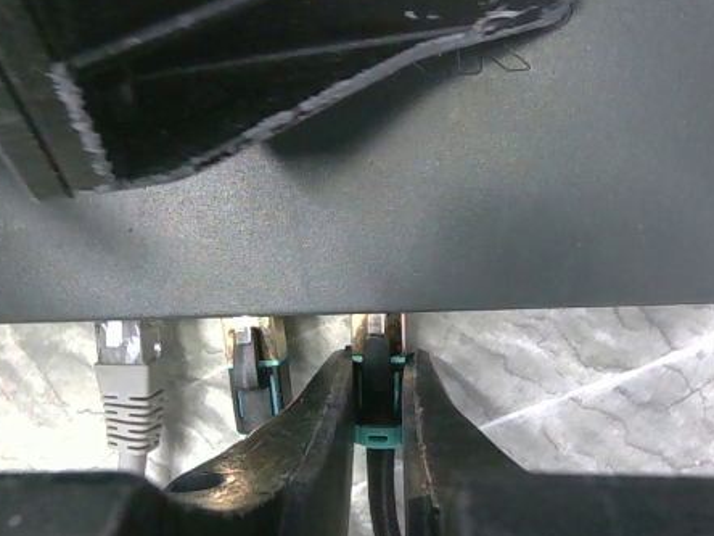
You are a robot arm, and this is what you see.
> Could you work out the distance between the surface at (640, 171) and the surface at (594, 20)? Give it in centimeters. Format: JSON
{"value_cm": 2.9}
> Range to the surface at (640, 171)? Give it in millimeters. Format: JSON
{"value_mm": 115}
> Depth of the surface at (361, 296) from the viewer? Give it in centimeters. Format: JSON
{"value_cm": 12.7}
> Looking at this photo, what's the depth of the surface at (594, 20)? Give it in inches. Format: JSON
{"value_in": 4.4}
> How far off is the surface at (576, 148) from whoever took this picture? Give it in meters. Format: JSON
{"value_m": 0.116}
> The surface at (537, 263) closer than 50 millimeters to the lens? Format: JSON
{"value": false}
